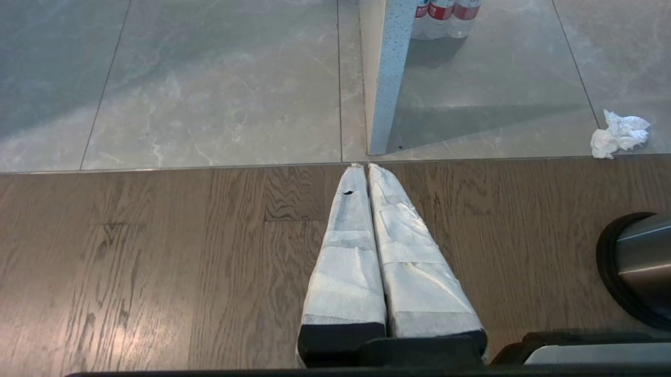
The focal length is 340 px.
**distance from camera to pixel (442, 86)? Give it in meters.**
roughly 0.852 m

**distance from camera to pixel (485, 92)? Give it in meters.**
roughly 0.842 m

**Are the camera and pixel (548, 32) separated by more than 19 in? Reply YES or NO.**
YES

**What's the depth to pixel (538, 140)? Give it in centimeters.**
roughly 78.8 cm

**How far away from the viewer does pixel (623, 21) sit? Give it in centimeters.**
roughly 91.9 cm

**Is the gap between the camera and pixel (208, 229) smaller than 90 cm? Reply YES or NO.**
YES

